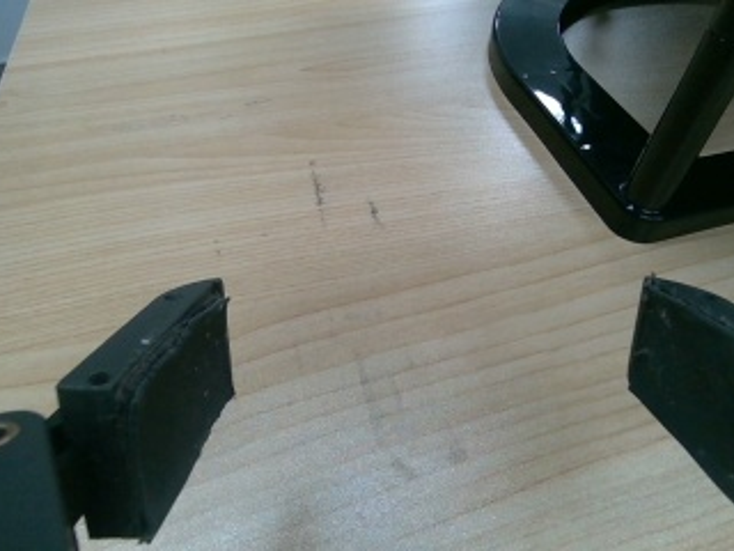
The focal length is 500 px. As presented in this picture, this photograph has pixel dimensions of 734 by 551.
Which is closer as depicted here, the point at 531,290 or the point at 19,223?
the point at 531,290

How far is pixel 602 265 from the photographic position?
183 millimetres

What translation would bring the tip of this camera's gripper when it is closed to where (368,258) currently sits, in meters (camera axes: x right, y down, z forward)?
(-0.012, -0.013, 0.074)

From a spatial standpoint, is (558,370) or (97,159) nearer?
(558,370)

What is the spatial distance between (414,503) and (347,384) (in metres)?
0.040

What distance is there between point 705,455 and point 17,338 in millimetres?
192

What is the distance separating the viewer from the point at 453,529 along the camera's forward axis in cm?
12.8

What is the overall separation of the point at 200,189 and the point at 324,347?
0.313ft

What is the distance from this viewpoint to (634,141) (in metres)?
0.208

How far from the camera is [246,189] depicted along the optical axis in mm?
210

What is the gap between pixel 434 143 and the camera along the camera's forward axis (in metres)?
0.229

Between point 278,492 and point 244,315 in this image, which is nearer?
point 278,492

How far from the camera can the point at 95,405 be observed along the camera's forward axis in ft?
0.207

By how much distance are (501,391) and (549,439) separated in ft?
0.063

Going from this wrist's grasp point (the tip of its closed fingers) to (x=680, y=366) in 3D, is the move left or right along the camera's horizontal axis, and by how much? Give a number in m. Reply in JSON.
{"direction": "right", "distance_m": 0.042}

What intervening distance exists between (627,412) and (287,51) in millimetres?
250

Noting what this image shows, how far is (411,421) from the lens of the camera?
0.147 metres

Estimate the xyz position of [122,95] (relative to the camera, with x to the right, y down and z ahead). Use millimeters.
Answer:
(-126, -93, 256)

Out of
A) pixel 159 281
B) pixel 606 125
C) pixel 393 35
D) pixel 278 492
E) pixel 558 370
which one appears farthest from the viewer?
pixel 393 35

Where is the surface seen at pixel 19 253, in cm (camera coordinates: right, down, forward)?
(-13.2, -0.8, 18.9)

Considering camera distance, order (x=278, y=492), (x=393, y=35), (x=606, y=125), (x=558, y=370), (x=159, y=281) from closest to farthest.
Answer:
(x=278, y=492) < (x=558, y=370) < (x=159, y=281) < (x=606, y=125) < (x=393, y=35)

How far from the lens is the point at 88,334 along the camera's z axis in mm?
166

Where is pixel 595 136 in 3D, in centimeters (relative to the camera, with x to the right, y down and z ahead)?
(9.9, -6.0, 21.2)

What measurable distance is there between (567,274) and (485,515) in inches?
3.62

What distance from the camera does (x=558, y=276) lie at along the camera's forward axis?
7.08 inches

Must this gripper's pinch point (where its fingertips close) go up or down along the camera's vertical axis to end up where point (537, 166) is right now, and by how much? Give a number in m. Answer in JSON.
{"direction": "up", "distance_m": 0.055}

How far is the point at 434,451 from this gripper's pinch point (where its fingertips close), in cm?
5.3
